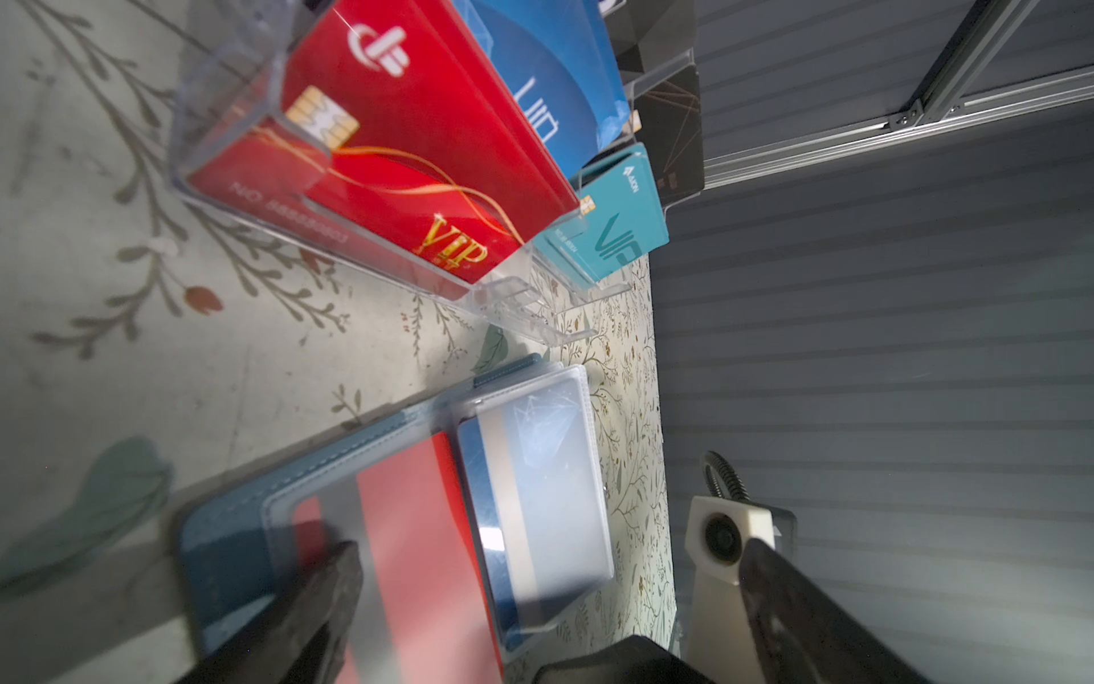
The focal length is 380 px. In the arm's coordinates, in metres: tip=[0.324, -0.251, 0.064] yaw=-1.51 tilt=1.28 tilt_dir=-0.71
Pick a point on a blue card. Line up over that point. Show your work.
Blue card: pixel (470, 472)
Where the gripper would land: (404, 551)
Gap right in the picture ≈ 0.019 m
Gap up in the picture ≈ 0.020 m
Picture right, in the arm's axes = (cos(yaw), sin(yaw)) = (cos(-1.51), sin(-1.51)) = (0.061, -0.998)
Picture up, in the arm's axes = (-sin(yaw), cos(yaw)) = (0.998, 0.061)
Move = gap right · picture right + gap up · picture up = 0.019 · (0.061, -0.998) + 0.020 · (0.998, 0.061) = (0.021, -0.018) m
New position = tip + move = (0.324, -0.251) + (0.021, -0.018) = (0.345, -0.269) m
Distance to move = √(0.021² + (-0.018)²) = 0.028 m
Lined up before the move (within 0.02 m)? 0.028 ≥ 0.02, so no
